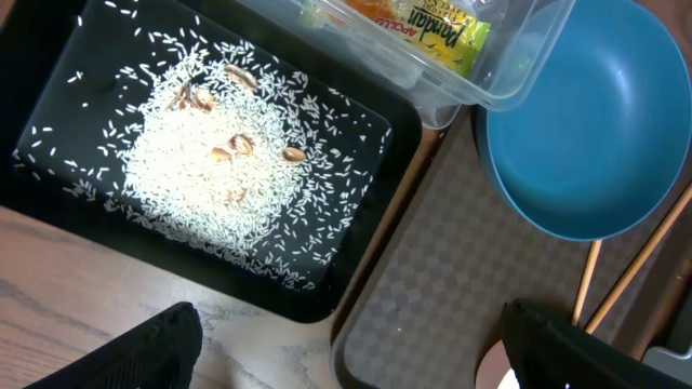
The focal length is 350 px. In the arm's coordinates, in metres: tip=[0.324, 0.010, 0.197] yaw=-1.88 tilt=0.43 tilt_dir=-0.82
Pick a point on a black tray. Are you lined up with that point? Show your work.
Black tray: pixel (35, 48)
Going straight down, the gripper lands at: (293, 216)
Offset right in the image ~ -0.175 m
Offset up in the image ~ 0.120 m
Image right, in the arm's axes = (cos(yaw), sin(yaw)) = (cos(-1.88), sin(-1.88)) = (-0.304, -0.953)
Image up, in the arm's axes = (-sin(yaw), cos(yaw)) = (0.953, -0.304)
Move = offset right * image right + offset up * image up = -0.175 * (-0.304, -0.953) + 0.120 * (0.953, -0.304) = (0.168, 0.130) m
Target = tip + move = (0.324, 0.010) + (0.168, 0.130) = (0.492, 0.140) m
Distance to move = sqrt(0.168**2 + 0.130**2) = 0.212 m
Lined up (within 0.02 m)? 0.212 >= 0.02, so no
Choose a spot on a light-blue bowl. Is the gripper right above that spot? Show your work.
Light-blue bowl: pixel (585, 150)
Going straight down, the gripper lands at: (293, 216)
Offset right in the image ~ 0.282 m
Offset up in the image ~ 0.058 m
Image right, in the arm's axes = (cos(yaw), sin(yaw)) = (cos(-1.88), sin(-1.88)) = (-0.304, -0.953)
Image up, in the arm's axes = (-sin(yaw), cos(yaw)) = (0.953, -0.304)
Move = offset right * image right + offset up * image up = 0.282 * (-0.304, -0.953) + 0.058 * (0.953, -0.304) = (-0.030, -0.286) m
Target = tip + move = (0.324, 0.010) + (-0.030, -0.286) = (0.294, -0.276) m
Distance to move = sqrt((-0.030)**2 + (-0.286)**2) = 0.288 m
Lined up (within 0.02 m)? 0.288 >= 0.02, so no
